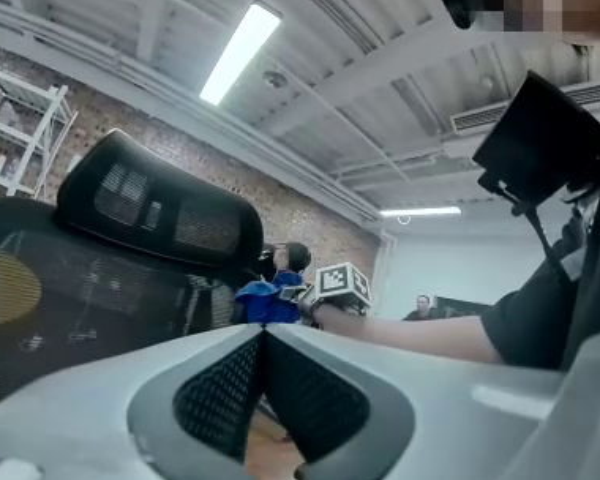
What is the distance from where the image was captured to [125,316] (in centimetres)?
27.4

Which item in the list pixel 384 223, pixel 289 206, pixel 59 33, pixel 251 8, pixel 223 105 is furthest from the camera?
pixel 384 223

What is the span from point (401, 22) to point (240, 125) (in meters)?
1.891

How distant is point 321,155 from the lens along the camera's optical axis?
11.074ft

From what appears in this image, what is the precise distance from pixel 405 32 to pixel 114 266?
2.182 m

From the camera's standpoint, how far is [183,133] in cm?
243.6

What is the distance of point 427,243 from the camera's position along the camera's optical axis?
14.083ft

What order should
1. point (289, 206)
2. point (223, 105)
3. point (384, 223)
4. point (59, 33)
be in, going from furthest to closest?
point (384, 223) > point (289, 206) > point (223, 105) > point (59, 33)

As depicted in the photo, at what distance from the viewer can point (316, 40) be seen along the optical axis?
62.55 inches

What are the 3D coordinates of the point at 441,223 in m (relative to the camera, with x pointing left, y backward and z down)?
(-2.390, -3.876, -0.223)

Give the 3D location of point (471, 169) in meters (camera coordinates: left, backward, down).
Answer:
(-2.027, -2.500, -0.742)

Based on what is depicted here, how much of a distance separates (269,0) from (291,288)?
6.686 ft

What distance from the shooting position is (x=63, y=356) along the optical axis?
197 mm

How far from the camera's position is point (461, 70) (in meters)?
1.532

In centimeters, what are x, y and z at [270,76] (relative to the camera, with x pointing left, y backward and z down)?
(17.8, -149.7, -119.7)

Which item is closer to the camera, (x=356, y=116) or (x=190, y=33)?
(x=190, y=33)

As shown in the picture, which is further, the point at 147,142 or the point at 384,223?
the point at 384,223

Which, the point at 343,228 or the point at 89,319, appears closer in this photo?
the point at 89,319

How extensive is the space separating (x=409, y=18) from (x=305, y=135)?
1879mm

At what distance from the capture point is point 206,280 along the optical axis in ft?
1.300

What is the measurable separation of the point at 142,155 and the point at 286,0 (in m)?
1.911

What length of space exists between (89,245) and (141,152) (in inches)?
5.90

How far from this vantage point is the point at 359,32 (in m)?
1.448
